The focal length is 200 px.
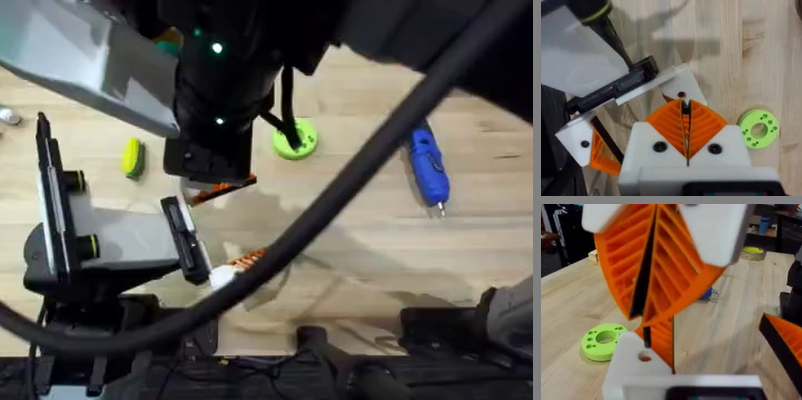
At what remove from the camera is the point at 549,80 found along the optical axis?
0.16 m

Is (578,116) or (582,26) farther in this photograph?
(578,116)

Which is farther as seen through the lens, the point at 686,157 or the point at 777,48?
the point at 777,48

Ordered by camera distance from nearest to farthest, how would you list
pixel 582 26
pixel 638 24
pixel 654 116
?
pixel 582 26, pixel 654 116, pixel 638 24

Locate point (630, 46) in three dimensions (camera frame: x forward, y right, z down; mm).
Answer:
(385, -77, -100)

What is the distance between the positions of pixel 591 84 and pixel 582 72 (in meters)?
0.02

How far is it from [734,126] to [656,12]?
289 mm

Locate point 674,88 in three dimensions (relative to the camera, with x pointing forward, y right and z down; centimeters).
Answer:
(22.3, 0.4, -1.1)

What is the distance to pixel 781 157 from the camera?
0.46m

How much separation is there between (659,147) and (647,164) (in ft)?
0.06

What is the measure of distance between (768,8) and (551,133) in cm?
145.5

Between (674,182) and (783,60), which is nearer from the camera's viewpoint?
(674,182)

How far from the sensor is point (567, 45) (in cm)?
13.8

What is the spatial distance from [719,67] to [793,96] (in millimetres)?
179

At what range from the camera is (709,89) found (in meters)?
0.41

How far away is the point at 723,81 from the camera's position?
406 mm

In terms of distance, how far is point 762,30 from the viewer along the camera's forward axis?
38.1 cm

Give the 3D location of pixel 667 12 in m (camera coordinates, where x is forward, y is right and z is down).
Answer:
(0.370, -0.007, -0.159)

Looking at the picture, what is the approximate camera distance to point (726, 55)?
15.44 inches

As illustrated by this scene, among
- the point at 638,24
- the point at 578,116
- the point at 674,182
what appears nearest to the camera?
the point at 674,182

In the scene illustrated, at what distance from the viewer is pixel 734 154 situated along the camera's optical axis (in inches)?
5.26

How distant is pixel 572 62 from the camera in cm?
15.4

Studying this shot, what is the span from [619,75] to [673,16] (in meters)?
0.22
